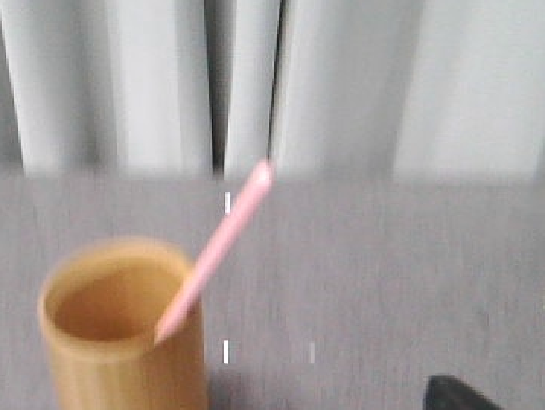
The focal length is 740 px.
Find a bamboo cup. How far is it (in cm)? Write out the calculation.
Location: (133, 397)
Edges: (59, 399), (203, 368)
Apparent span = √((203 - 59)² + (399 - 368)²) = 147 px
Real span ≈ 7.0 cm
Distance from the camera = focal length · real span / apparent span = 740 · 7.0 / 147 = 35.2 cm
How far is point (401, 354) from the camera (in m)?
0.50
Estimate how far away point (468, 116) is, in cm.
66.5
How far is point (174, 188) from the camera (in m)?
0.69
